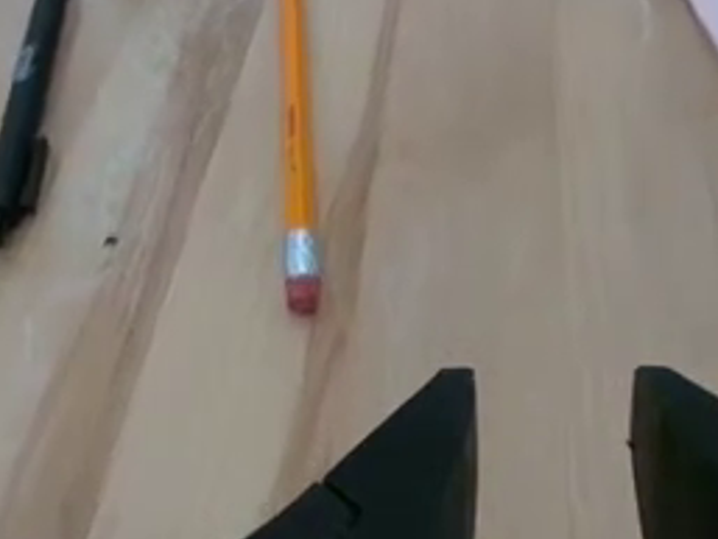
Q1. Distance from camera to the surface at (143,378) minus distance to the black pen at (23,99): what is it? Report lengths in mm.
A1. About -74 millimeters.

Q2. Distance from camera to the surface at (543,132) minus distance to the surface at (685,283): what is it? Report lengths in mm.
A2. About 41 millimeters.

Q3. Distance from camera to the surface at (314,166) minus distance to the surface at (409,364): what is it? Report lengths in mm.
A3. About 49 millimeters.

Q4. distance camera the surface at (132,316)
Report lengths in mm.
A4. About 220 millimeters.

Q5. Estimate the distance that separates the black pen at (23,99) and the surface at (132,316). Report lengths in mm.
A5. About 99 millimeters.

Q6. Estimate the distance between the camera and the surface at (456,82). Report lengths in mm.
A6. About 246 millimeters.

